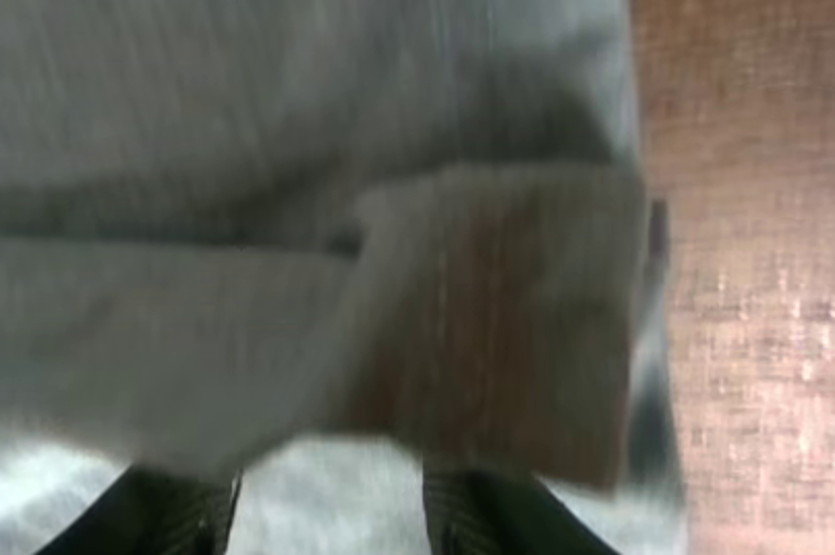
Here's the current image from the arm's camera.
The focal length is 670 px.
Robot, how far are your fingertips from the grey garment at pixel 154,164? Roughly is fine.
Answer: roughly 5 centimetres
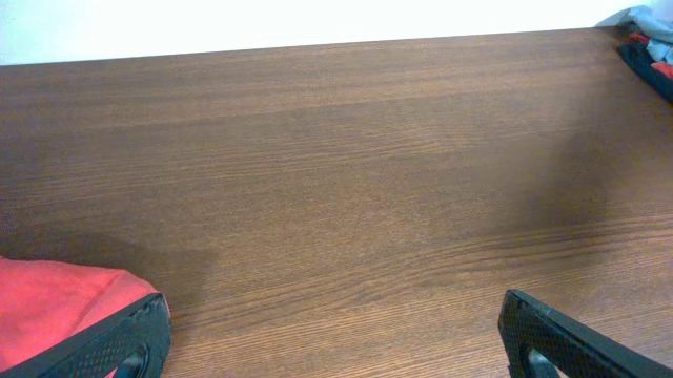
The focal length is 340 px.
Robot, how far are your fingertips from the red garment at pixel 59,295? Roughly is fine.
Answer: roughly 29 centimetres
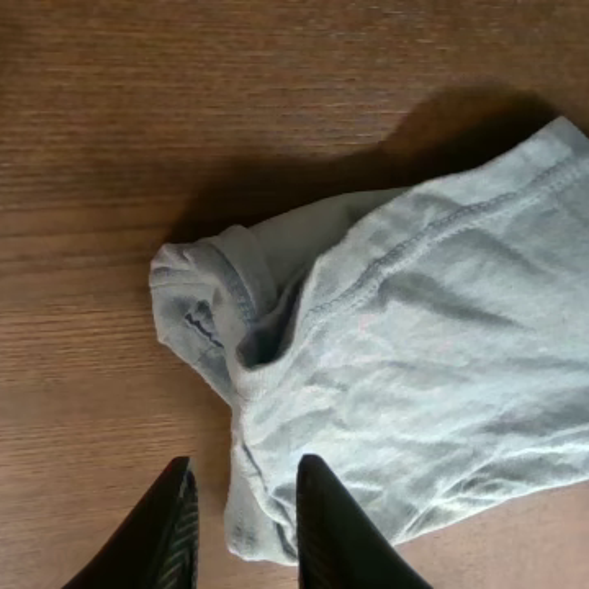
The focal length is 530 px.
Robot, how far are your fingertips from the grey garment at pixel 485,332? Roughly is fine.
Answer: roughly 13 centimetres
